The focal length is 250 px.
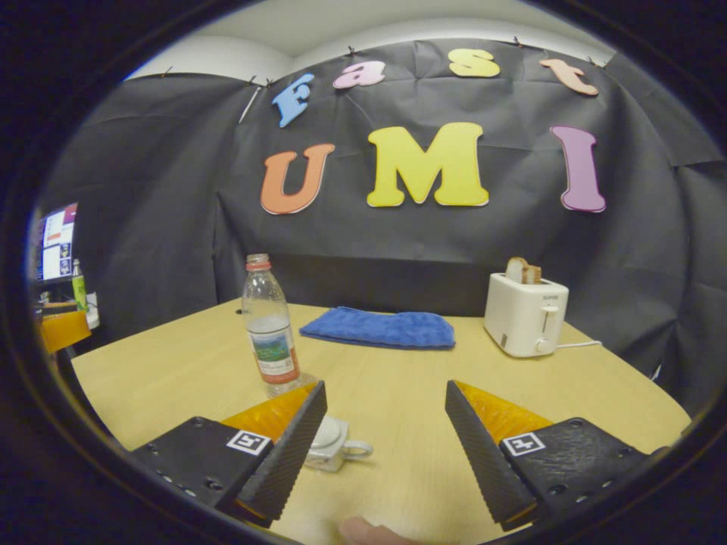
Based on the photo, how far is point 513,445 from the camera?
0.053m

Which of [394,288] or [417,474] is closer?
[417,474]

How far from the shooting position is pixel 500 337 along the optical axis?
1.480ft

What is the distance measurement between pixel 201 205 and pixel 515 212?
3.700ft

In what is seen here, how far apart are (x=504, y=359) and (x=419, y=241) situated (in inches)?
16.10

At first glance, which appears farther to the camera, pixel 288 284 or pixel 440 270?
pixel 288 284

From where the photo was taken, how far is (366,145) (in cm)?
71.5

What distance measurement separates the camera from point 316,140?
80.5cm

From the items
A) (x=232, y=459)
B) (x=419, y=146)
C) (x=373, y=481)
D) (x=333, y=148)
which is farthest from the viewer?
(x=333, y=148)

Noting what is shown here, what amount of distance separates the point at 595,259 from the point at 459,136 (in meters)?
0.539

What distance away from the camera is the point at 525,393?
0.269 metres

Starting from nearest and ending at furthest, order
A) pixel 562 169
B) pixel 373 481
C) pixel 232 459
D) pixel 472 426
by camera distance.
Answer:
pixel 232 459 < pixel 472 426 < pixel 373 481 < pixel 562 169

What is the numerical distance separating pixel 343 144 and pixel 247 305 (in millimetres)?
731

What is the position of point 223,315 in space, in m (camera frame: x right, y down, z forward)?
(-0.449, 0.141, 0.696)

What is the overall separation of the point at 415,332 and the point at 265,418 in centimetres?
45.4

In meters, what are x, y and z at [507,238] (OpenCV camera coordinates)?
(0.366, -0.110, 0.561)

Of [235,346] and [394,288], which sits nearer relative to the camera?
[235,346]

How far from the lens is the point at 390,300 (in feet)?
2.391

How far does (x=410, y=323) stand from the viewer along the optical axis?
22.18 inches

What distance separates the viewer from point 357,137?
28.76 inches

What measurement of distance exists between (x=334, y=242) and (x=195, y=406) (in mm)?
639

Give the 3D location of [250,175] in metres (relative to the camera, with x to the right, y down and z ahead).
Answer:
(-0.479, -0.473, 0.904)

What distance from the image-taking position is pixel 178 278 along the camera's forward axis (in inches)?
32.00
